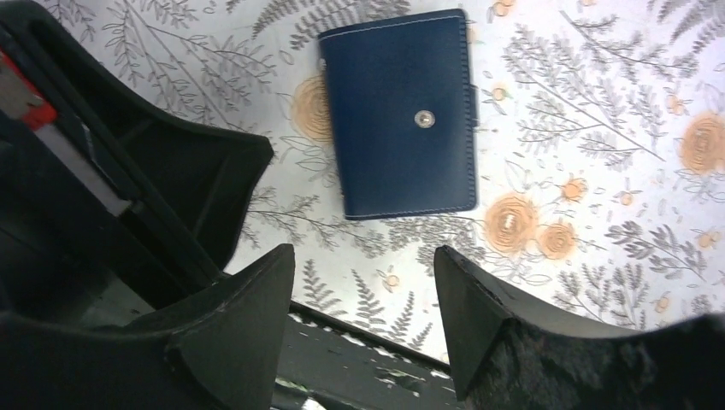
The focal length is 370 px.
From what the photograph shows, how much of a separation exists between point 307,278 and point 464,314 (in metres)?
0.143

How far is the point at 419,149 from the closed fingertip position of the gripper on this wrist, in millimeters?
77

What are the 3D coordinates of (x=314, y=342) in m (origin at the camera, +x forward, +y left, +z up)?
(0.238, 0.034, -0.086)

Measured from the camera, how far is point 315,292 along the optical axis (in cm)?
23.4

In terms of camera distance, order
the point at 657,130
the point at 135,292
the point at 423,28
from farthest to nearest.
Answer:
the point at 657,130
the point at 423,28
the point at 135,292

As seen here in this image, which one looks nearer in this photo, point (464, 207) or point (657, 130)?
point (464, 207)

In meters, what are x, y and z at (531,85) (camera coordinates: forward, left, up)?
(0.243, -0.109, 0.082)

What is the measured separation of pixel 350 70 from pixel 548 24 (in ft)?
0.468

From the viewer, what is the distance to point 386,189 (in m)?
0.206

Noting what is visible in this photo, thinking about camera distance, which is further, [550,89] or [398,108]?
[550,89]

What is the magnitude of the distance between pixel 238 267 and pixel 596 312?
0.873 ft

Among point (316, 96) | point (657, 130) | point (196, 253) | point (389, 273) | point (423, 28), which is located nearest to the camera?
point (196, 253)

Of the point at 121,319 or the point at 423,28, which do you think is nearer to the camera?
the point at 121,319

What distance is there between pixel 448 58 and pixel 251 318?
15.7 cm

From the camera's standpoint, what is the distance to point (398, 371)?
254 mm

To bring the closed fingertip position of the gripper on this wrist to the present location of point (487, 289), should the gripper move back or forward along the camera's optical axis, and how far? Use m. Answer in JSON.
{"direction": "back", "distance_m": 0.052}

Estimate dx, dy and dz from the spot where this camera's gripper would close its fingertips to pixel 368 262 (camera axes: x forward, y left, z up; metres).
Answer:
(0.089, -0.003, -0.016)

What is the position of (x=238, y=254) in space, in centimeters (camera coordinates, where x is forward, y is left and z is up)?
(22.0, 7.6, -2.7)

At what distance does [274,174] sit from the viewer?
21.7 centimetres

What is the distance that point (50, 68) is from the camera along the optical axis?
82mm

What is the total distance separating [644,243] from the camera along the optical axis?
284 mm

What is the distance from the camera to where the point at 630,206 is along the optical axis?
27.6cm

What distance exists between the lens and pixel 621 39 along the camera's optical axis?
0.828 feet

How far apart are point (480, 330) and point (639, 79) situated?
0.268 m

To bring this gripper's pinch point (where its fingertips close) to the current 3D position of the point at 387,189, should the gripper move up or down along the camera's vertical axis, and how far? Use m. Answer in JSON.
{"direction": "up", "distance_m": 0.029}

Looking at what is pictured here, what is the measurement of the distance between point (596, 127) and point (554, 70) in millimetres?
53

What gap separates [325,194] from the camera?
0.226 metres
